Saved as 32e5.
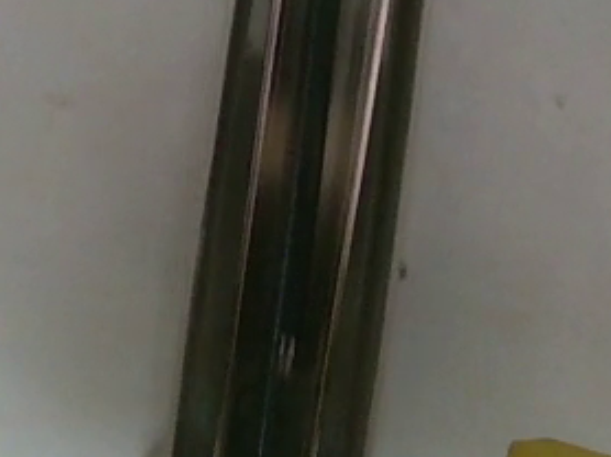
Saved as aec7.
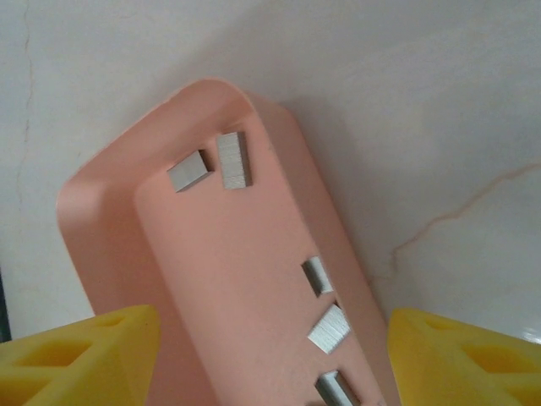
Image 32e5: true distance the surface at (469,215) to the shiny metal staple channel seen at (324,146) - 3.5 centimetres
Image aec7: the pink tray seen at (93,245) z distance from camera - 17.4 centimetres
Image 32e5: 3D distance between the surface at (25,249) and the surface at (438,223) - 5.9 centimetres
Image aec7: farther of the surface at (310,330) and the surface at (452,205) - The surface at (310,330)
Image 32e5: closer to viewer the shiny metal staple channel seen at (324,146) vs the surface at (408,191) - The shiny metal staple channel seen at (324,146)
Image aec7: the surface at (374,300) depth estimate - 14.0 centimetres
